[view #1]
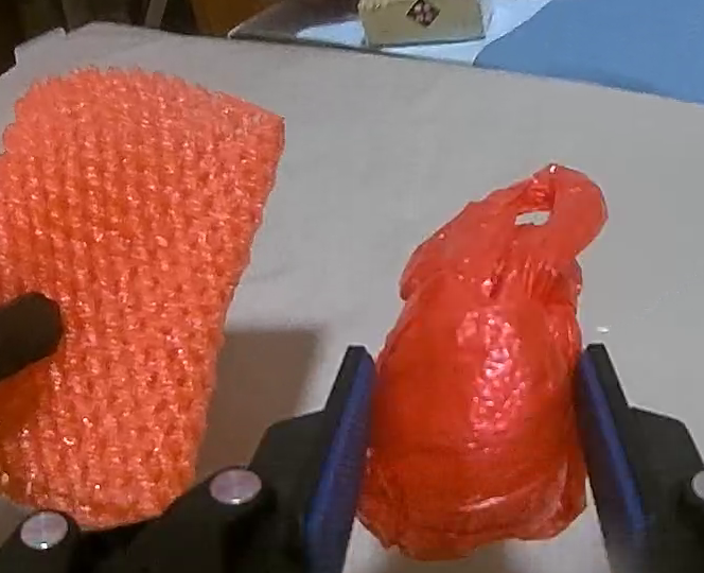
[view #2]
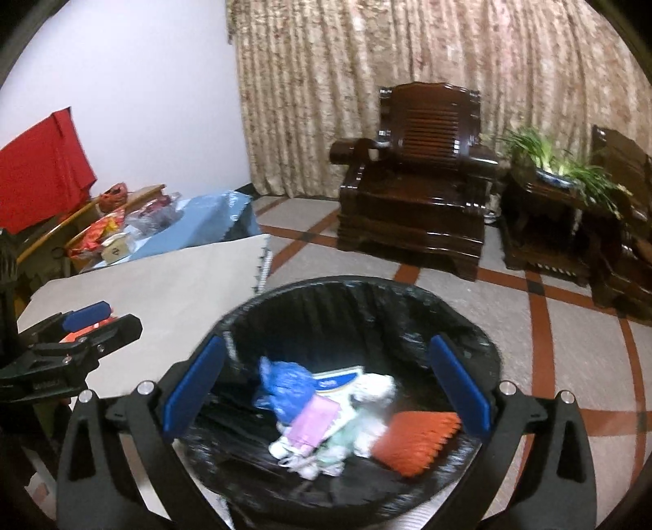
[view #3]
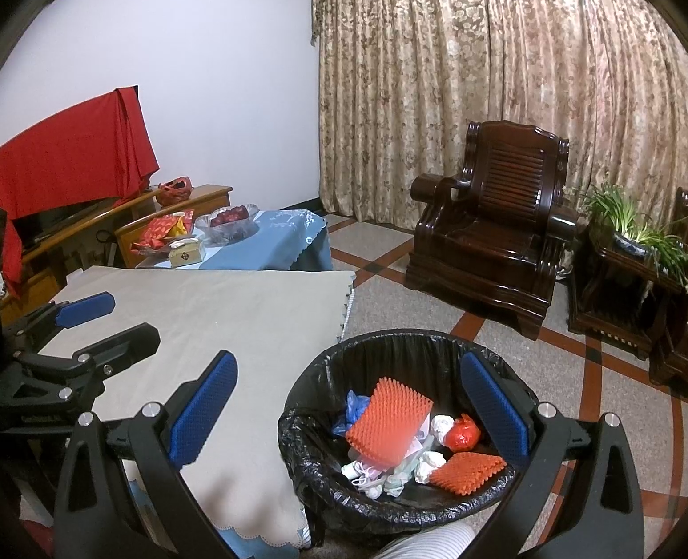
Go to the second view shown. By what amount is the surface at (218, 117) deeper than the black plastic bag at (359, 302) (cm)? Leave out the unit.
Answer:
160.4
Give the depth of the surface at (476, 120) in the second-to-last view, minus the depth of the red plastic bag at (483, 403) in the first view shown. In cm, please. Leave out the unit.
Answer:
102.3
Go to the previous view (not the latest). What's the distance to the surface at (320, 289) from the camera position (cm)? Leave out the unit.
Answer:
37.2
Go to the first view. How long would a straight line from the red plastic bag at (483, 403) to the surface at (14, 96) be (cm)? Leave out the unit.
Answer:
92.1
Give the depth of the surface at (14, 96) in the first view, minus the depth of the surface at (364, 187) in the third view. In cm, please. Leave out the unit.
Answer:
-159.5
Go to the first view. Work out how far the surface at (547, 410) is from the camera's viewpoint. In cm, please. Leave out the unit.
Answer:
10.8
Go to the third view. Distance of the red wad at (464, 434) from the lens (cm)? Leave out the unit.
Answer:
33.7
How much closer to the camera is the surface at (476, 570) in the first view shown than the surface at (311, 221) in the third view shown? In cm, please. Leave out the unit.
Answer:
96.1
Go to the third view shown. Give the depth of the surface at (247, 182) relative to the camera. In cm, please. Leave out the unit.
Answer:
211.7
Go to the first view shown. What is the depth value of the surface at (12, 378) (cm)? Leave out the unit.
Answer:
17.2
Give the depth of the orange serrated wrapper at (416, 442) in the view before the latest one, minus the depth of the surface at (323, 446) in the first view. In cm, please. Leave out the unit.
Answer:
7.9
